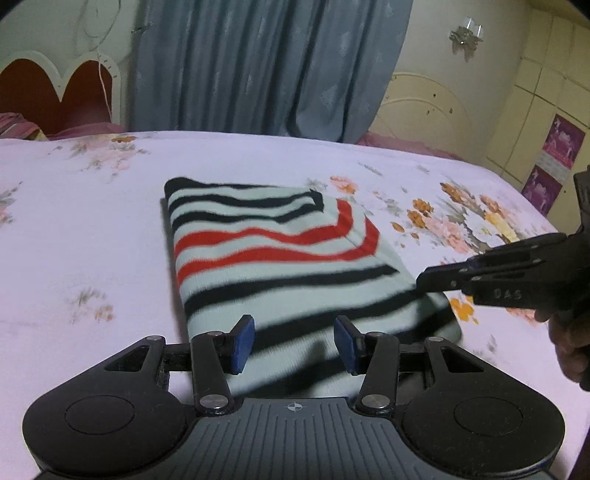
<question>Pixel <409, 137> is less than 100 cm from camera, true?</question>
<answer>no</answer>
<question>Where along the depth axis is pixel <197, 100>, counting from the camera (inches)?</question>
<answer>roughly 51.5 in</answer>
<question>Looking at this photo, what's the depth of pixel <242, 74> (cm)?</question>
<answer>roughly 129.9 cm</answer>
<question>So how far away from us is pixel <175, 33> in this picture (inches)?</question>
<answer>roughly 39.6 in</answer>
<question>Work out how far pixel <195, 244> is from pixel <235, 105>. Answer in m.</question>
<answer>roughly 1.473 m</answer>
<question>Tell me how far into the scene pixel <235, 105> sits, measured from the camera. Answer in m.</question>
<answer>roughly 1.415 m</answer>
